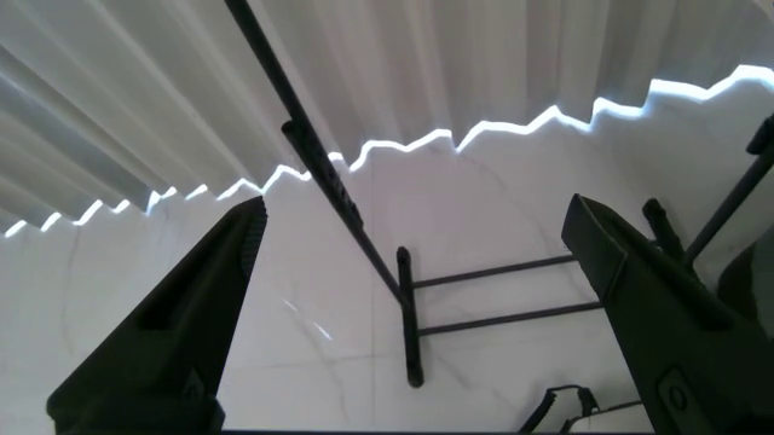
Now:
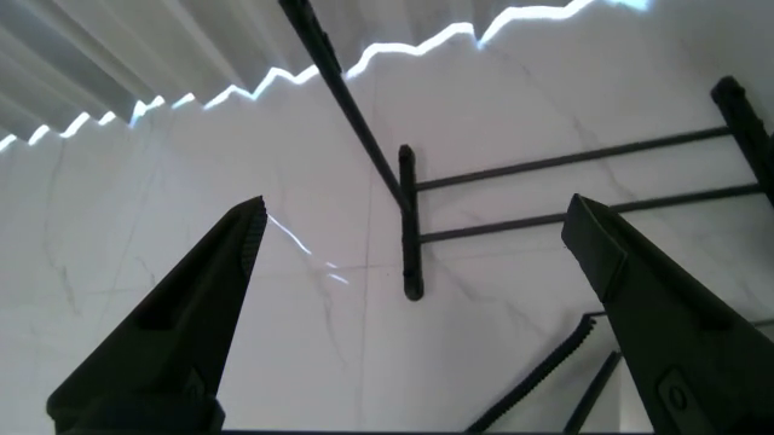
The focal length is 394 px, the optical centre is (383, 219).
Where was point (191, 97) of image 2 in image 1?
[204, 188]
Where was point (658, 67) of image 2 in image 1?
[603, 184]
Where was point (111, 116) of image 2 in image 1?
[126, 204]
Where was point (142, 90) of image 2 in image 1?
[156, 181]
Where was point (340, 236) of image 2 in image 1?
[348, 327]
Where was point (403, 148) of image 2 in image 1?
[400, 249]
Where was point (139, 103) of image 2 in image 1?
[154, 193]
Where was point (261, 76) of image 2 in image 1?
[270, 172]
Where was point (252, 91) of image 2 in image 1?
[261, 185]
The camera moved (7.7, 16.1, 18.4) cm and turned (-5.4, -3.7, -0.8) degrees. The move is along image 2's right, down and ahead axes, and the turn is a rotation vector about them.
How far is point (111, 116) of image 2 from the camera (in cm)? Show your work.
Match in image 1: (126, 204)
Lens distortion: small
With the camera's turn undone = (126, 204) rotated by (5.4, 3.7, 0.8) degrees = (159, 165)
Shift in y = 165 - 116 = 49 px
Pixels from centre = 165 - 219 = -54 px
Depth = (focal length × move down - pixels from centre × move ahead) / shift = (394 × 16.1 - (-54) × 18.4) / 49 = (6343.4 - (-993.6)) / 49 = 7337 / 49 = 149.7 cm
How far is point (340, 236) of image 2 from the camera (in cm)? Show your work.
Match in image 1: (348, 327)
Lens distortion: small
With the camera's turn undone = (348, 327) rotated by (5.4, 3.7, 0.8) degrees = (373, 287)
Shift in y = 287 - 236 = 51 px
Pixels from centre = 287 - 219 = 68 px
Depth = (focal length × move down - pixels from centre × move ahead) / shift = (394 × 16.1 - 68 × 18.4) / 51 = (6343.4 - 1251.2) / 51 = 5092.2 / 51 = 99.8 cm
